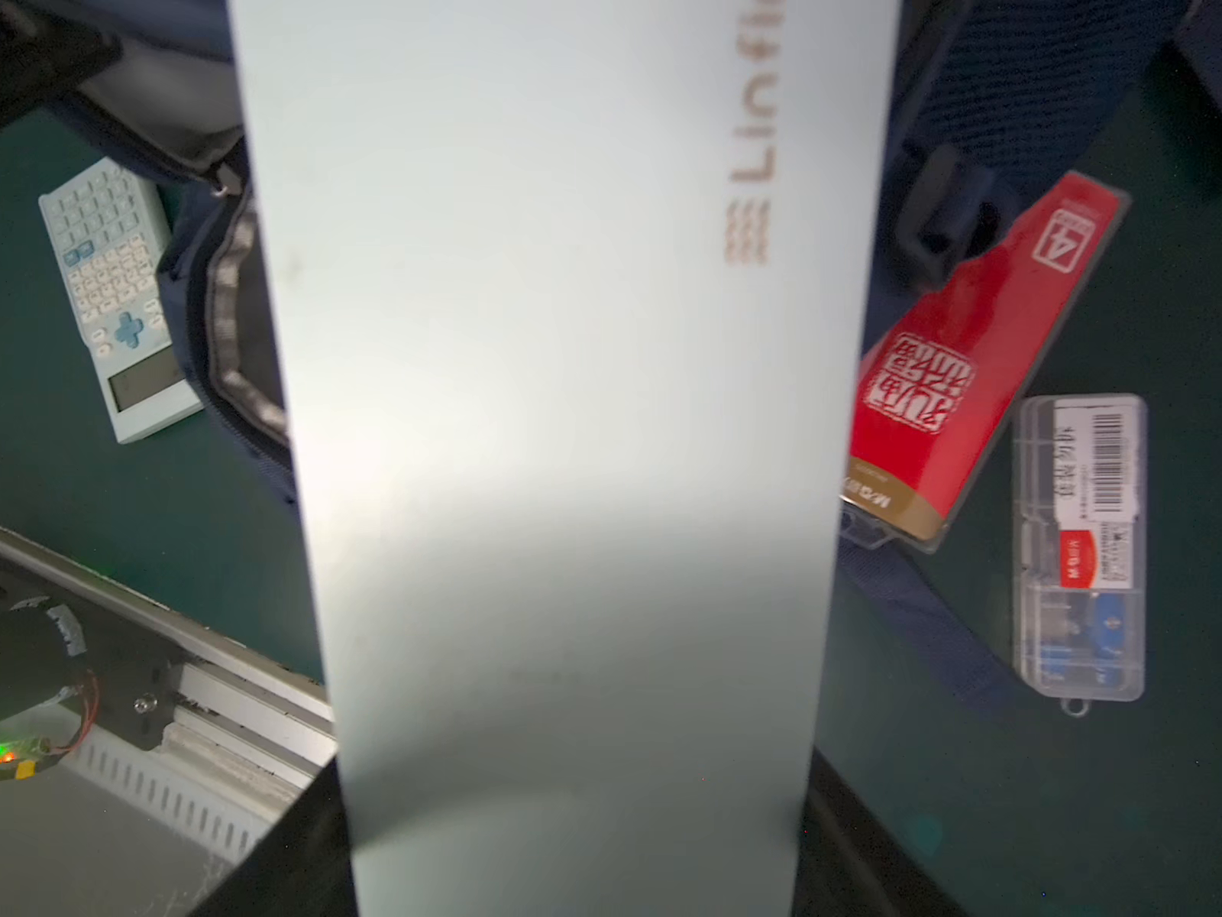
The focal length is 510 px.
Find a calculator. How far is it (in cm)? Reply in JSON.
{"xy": [105, 218], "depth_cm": 34.2}
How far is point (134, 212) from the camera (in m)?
0.337
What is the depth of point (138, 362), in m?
0.343
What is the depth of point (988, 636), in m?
0.246
